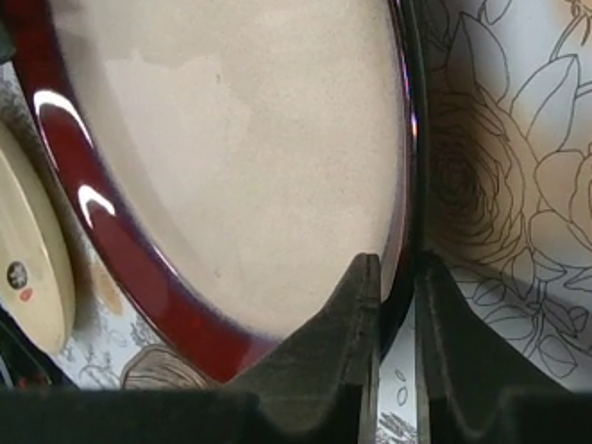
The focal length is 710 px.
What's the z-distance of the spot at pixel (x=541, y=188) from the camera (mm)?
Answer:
About 128 mm.
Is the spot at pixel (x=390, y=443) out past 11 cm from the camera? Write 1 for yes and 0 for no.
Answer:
1
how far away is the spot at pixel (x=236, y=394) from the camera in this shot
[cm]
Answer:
About 3.7 cm.
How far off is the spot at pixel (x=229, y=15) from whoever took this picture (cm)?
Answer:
About 17.6 cm.
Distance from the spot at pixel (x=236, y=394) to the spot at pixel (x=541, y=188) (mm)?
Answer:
About 105 mm.
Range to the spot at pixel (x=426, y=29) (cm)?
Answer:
About 13.6 cm.
